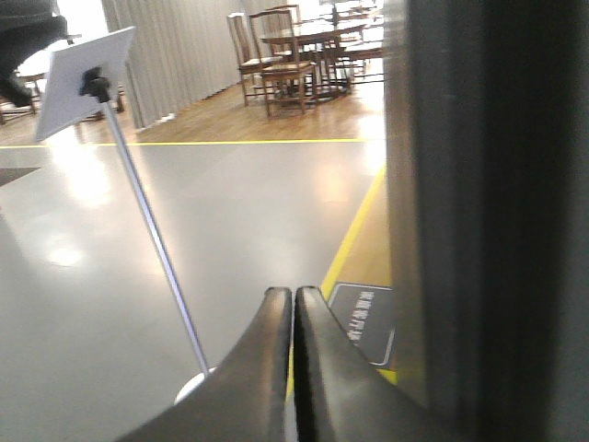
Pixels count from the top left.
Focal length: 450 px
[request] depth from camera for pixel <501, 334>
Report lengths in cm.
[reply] About 13.9 cm.
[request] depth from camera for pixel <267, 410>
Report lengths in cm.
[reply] About 6.5 cm.
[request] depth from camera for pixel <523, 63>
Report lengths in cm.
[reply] About 11.5 cm.
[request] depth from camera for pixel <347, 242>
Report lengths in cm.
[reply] About 233.4 cm.
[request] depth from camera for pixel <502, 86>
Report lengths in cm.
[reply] About 11.9 cm.
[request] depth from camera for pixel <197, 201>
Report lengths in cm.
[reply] About 320.2 cm.
